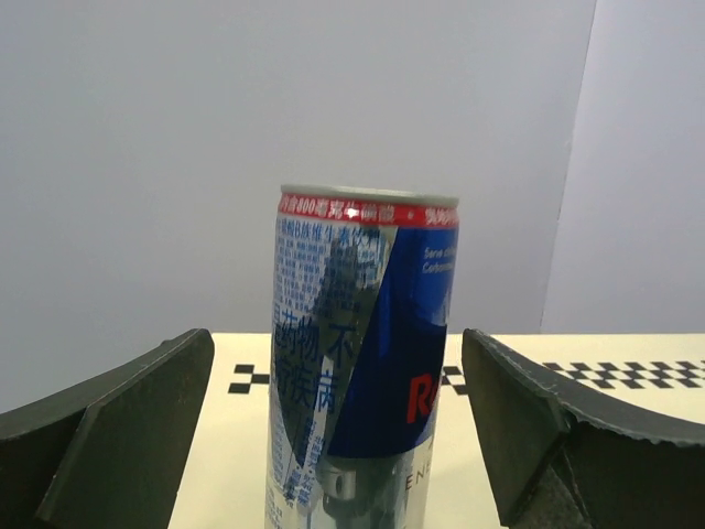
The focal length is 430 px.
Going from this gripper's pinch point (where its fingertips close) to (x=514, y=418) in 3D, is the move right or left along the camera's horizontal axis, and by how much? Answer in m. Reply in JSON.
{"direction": "right", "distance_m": 0.045}

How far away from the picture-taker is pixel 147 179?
47.9 cm

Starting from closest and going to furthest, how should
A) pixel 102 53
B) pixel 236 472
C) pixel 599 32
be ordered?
pixel 236 472 → pixel 102 53 → pixel 599 32

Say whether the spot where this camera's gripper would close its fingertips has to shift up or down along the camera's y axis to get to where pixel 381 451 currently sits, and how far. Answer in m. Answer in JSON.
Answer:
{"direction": "down", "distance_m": 0.024}

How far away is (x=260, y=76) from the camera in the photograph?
0.483 meters

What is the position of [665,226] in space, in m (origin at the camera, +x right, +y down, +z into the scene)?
(0.368, -0.050, 0.511)

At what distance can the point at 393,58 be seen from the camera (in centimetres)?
51.5

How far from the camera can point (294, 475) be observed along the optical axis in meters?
0.119

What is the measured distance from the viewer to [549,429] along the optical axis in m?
0.083

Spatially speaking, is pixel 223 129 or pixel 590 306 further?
pixel 590 306

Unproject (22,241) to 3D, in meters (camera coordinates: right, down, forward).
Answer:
(-0.364, -0.028, 0.458)

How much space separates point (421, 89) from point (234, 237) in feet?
0.968

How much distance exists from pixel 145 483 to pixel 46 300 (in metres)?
0.485

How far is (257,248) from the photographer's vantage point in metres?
0.531

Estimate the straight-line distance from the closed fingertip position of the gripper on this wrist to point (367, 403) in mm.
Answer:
41

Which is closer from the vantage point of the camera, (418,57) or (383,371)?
(383,371)

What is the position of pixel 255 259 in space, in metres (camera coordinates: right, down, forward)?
(-0.130, -0.011, 0.534)

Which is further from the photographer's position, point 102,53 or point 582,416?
point 102,53

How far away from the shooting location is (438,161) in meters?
0.564

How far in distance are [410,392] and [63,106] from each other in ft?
1.634

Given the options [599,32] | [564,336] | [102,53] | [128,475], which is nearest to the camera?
[128,475]

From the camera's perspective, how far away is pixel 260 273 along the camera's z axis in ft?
1.766

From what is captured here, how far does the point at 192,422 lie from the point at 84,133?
0.443m

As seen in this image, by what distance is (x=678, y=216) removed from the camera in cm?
49.7

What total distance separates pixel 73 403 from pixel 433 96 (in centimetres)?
53.7

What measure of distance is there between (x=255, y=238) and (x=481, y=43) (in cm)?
37.6

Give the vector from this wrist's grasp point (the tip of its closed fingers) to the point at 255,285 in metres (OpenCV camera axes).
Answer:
(-0.123, -0.002, 0.392)
